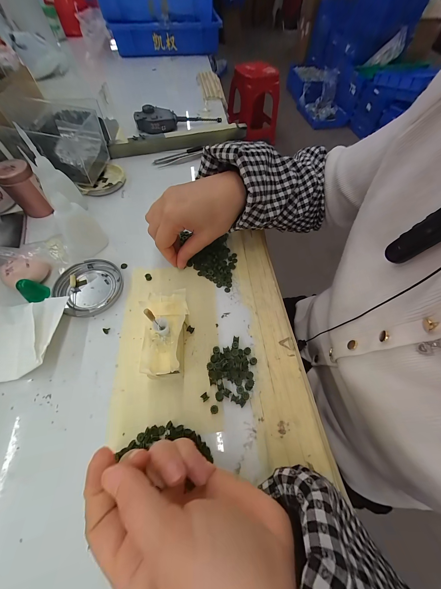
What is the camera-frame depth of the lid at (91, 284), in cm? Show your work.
Edges: (52, 287), (123, 287)
Actual span across the view: about 8.8 cm
Span in the image = 123 - 52 = 71 px
Focal length: about 210 px
Distance from the camera = focal length * actual span / span in the image = 210 * 8.8 / 71 = 26.0 cm
